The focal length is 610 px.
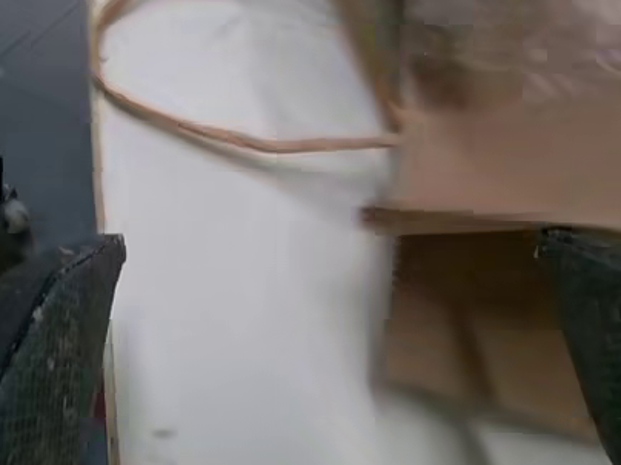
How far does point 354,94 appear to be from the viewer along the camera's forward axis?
19.6cm

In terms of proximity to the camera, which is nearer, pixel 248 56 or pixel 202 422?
pixel 202 422

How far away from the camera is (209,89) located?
185 millimetres

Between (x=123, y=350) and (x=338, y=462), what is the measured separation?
5.3cm

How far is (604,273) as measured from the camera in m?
0.085

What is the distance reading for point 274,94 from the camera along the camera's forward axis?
188mm

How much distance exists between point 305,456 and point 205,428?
2.2cm

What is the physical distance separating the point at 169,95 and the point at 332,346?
90 mm

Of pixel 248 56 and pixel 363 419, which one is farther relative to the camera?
pixel 248 56

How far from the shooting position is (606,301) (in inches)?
3.35

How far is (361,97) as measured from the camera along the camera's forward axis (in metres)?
0.196

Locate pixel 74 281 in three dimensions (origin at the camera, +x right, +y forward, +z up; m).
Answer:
(-0.032, 0.080, -0.007)

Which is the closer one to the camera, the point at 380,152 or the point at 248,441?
the point at 248,441

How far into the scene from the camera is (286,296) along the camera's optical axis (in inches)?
5.93

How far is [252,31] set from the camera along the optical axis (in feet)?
0.668

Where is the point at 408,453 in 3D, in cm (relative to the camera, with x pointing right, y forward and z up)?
(2.1, 13.5, -4.8)

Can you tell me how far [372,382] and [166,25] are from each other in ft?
0.439

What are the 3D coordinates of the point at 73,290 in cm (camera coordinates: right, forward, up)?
(-3.1, 7.9, -0.8)

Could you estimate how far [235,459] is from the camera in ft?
0.423

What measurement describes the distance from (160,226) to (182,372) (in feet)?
0.129

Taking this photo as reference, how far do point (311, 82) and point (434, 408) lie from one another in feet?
0.353
